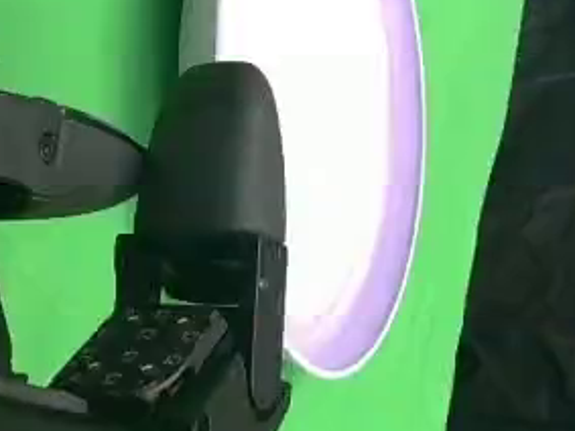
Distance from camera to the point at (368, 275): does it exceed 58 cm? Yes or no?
no
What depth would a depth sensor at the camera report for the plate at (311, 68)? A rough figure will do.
34 cm
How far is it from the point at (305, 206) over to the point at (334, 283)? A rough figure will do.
4 cm
